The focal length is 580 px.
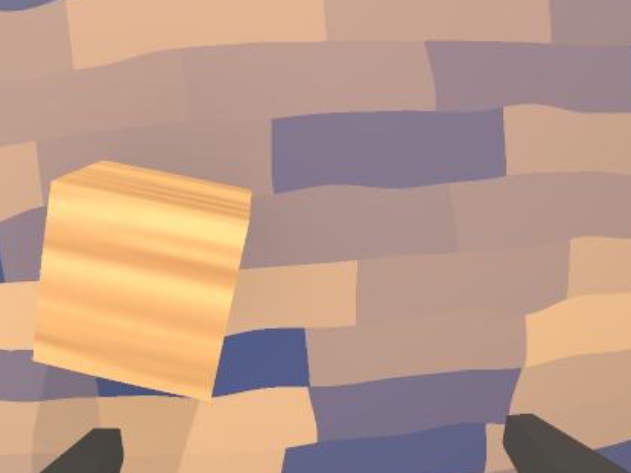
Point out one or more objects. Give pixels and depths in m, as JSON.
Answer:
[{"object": "cube", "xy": [139, 276], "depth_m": 0.102}]

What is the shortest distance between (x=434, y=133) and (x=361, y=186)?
0.072 ft

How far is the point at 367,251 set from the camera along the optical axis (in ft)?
0.47

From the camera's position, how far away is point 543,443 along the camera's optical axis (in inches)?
3.98

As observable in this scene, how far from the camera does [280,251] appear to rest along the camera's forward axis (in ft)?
0.46

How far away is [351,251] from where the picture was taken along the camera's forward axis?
143 mm

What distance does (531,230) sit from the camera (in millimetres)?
146

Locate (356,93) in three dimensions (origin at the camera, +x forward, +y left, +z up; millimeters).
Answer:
(134, -10, 33)

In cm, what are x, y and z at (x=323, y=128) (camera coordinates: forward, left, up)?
(13.5, -0.2, 2.5)

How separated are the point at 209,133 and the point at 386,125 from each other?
42mm

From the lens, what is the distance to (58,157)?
130 mm

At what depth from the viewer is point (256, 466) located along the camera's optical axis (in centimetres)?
15.4

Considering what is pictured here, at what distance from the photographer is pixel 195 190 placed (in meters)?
0.12
